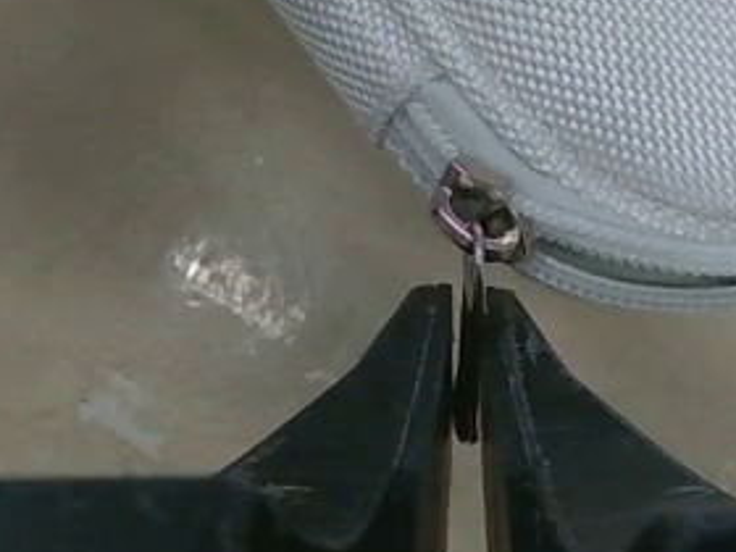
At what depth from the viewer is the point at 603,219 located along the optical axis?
116 mm

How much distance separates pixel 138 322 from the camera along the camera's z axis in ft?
0.732

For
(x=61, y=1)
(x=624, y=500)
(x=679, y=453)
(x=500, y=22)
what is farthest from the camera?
(x=61, y=1)

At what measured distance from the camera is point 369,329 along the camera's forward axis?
21.3 centimetres

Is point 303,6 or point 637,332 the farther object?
point 637,332

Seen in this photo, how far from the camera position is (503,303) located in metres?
0.133

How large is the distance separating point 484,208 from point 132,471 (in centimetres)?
13.1

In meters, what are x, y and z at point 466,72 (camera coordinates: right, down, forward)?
(0.011, -0.024, 0.118)

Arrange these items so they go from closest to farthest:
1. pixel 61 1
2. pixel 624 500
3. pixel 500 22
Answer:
1. pixel 624 500
2. pixel 500 22
3. pixel 61 1

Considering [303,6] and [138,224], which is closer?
[303,6]

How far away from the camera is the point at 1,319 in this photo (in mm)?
229

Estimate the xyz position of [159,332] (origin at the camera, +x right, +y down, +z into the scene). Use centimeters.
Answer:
(-4.3, 1.1, 22.3)

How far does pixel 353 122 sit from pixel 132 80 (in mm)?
48

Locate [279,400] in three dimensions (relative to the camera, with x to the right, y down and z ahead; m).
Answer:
(-0.018, 0.025, 0.218)

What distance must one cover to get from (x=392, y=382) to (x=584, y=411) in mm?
20

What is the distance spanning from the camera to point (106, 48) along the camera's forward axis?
8.72 inches

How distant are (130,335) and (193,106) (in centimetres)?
5.0

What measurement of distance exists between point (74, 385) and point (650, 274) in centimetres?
14.5

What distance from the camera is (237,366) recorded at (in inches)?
8.64

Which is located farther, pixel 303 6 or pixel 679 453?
pixel 679 453

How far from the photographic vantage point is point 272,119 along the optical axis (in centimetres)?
21.5

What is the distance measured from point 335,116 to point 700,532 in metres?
0.185

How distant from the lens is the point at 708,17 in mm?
110
